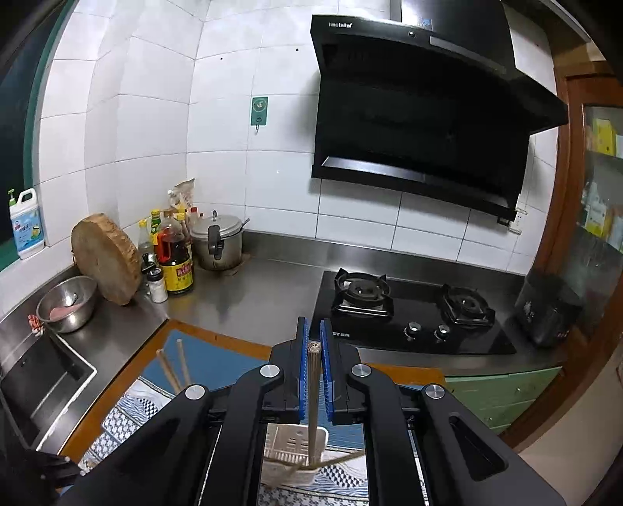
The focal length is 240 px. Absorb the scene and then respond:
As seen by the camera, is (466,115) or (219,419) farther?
(466,115)

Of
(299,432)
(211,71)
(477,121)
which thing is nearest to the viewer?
(299,432)

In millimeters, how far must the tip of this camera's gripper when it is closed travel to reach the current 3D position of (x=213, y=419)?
77

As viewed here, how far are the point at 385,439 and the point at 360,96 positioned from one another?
908mm

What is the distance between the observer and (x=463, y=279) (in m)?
0.954

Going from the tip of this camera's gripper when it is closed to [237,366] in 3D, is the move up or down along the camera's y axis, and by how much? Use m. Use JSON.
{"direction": "down", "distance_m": 0.194}

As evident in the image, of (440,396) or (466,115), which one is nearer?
(440,396)

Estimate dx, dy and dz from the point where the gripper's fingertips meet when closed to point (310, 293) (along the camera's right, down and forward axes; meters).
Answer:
(-0.001, 0.066, 0.733)

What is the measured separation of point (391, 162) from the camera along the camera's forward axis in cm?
79.0

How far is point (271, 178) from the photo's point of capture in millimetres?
949

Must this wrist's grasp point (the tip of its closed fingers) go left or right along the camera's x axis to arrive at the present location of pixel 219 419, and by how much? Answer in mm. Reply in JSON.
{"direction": "left", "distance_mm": 30}

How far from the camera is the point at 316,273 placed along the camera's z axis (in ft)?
3.275

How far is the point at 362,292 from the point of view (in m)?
0.804

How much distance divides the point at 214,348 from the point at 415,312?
2.173 feet

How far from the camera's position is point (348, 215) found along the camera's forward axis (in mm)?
966

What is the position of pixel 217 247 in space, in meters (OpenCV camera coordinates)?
(-0.312, -0.058, 0.766)

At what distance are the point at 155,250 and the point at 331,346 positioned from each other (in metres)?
0.870

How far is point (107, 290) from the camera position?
24.17 inches

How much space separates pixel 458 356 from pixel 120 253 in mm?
1058

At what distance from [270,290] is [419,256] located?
2.084 ft

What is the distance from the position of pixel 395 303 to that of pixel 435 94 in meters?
0.799

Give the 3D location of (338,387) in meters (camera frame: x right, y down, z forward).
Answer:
(0.009, 0.039, 0.068)

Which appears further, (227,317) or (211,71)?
(211,71)

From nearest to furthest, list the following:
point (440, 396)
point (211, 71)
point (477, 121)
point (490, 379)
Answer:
point (440, 396)
point (490, 379)
point (477, 121)
point (211, 71)

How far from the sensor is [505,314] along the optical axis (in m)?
0.774

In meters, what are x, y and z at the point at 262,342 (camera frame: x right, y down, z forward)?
(-0.128, 0.209, 0.613)

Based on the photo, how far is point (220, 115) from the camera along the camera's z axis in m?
0.854
